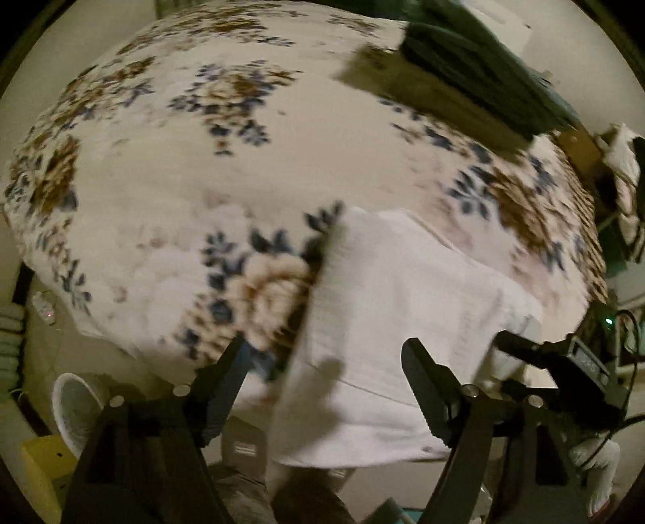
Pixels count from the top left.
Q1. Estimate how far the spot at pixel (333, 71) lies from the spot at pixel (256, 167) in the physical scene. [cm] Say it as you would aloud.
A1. Twenty-four centimetres.

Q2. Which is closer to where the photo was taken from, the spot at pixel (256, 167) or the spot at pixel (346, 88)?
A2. The spot at pixel (256, 167).

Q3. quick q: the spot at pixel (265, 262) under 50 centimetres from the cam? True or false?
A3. True.

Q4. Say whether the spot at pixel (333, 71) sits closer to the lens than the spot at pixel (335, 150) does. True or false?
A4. False.

